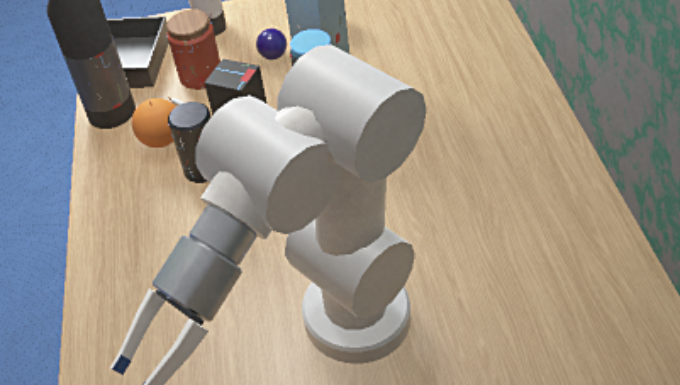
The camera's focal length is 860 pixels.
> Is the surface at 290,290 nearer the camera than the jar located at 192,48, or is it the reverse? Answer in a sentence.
Pretty sure it's the surface at 290,290.
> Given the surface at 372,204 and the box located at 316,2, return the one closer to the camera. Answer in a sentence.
It looks like the surface at 372,204 is nearer.
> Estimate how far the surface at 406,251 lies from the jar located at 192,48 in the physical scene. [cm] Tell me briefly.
Around 61 centimetres.
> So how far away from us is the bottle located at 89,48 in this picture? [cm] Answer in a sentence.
The camera is 135 centimetres from the bottle located at 89,48.
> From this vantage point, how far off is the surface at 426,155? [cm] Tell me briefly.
Somewhere near 136 centimetres.
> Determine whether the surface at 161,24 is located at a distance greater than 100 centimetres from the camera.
yes
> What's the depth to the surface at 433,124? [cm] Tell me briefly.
Approximately 141 centimetres.
